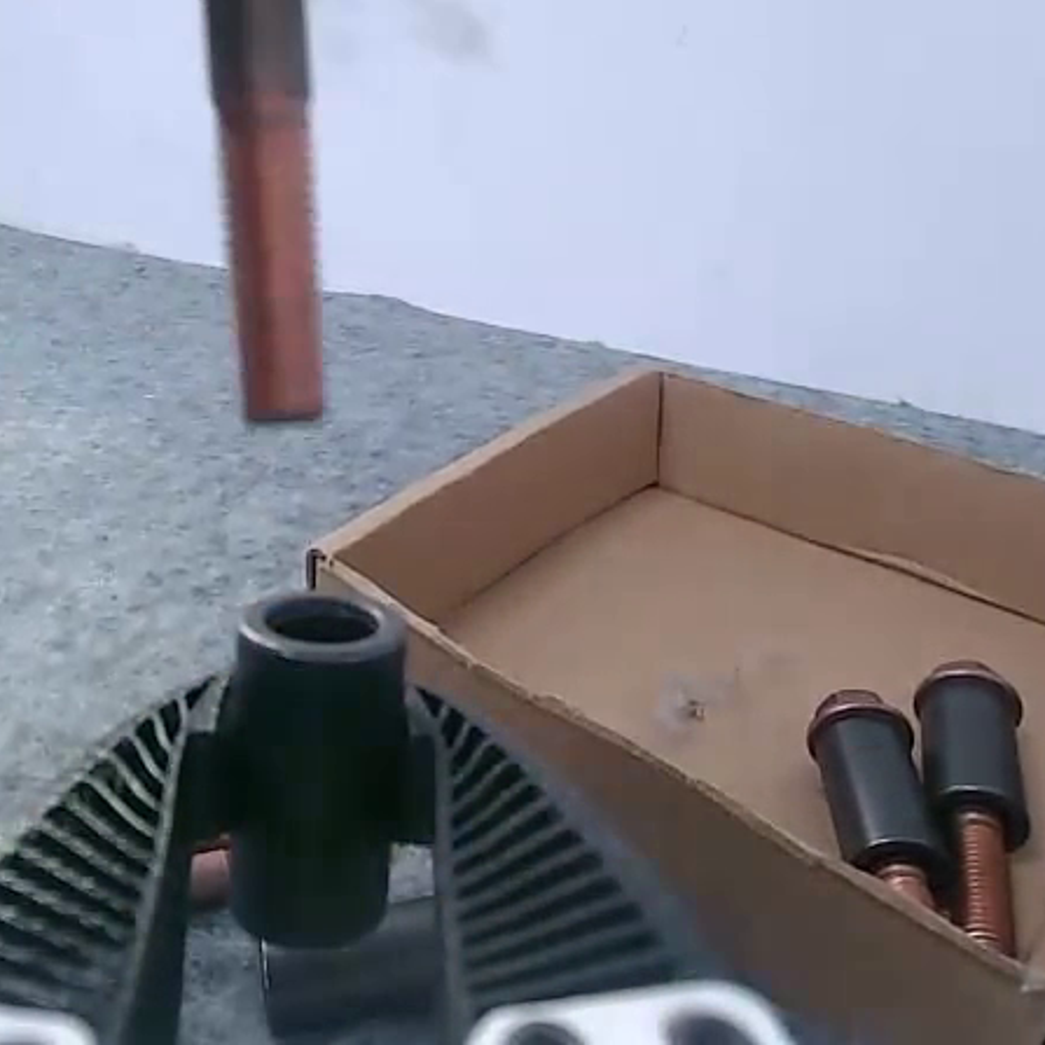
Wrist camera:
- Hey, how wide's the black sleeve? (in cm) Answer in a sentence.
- In reality, the black sleeve is 2 centimeters wide.
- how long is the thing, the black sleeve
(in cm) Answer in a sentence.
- The real-world length of the black sleeve comes to approximately 4 centimeters.
